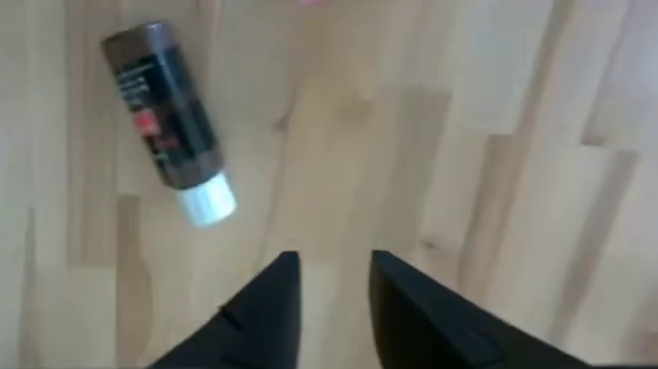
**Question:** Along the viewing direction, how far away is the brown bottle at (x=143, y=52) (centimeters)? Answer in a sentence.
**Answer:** Seen from the camera, the brown bottle at (x=143, y=52) lies at a depth of 20.8 centimeters.

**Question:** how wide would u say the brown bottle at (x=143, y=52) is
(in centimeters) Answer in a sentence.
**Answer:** Side to side, the width of the brown bottle at (x=143, y=52) is about 3.2 centimeters.

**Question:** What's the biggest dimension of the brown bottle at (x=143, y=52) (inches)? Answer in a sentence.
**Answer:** Based on the photo, the length of the brown bottle at (x=143, y=52) is estimated at 3.9 inches.

